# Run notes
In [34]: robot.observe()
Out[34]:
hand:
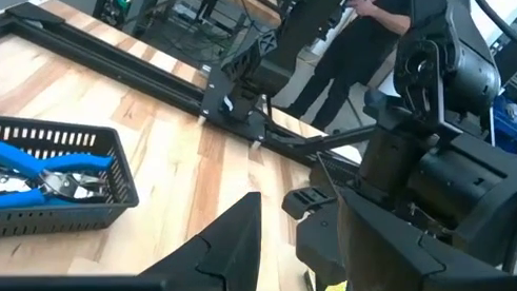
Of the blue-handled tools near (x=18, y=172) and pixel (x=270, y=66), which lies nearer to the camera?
The blue-handled tools near (x=18, y=172) is nearer.
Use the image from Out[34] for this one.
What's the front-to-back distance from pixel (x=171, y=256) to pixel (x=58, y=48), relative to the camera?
I'd say 18.7 inches.
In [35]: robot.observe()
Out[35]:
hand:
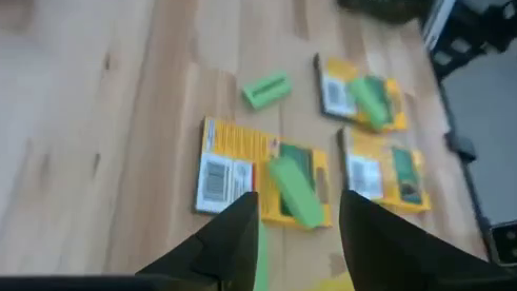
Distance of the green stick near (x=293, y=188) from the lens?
The depth is 10.2 inches.
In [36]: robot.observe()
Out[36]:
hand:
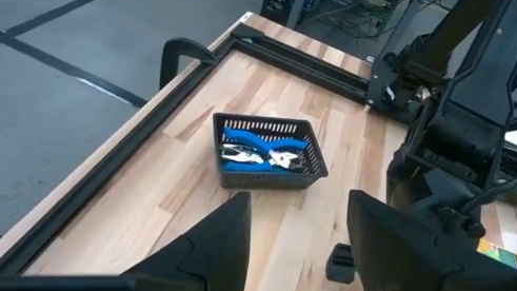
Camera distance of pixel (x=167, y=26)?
Estimated at 93.2 inches.
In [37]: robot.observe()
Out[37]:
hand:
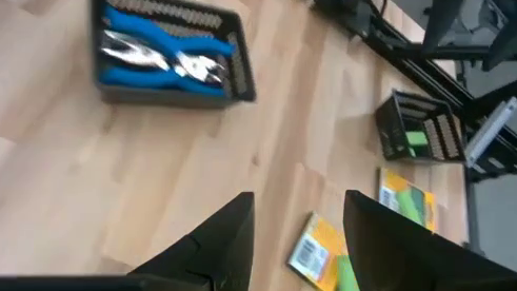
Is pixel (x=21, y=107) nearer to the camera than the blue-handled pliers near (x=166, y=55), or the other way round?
Pretty sure it's pixel (x=21, y=107).
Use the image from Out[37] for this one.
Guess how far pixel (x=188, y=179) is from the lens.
Depth: 13.6 inches.
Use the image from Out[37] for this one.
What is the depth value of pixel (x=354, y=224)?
3.7 inches or so.
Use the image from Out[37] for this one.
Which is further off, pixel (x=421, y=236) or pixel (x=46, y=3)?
Pixel (x=46, y=3) is farther.
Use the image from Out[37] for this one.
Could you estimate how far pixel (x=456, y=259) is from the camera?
Pixel (x=456, y=259) sits about 2.4 inches away.
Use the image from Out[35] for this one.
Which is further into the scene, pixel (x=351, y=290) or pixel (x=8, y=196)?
Pixel (x=351, y=290) sits farther back.
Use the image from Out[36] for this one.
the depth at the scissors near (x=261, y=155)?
20.0 inches.
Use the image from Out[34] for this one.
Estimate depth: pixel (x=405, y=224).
Roughly 3.1 inches from the viewpoint.
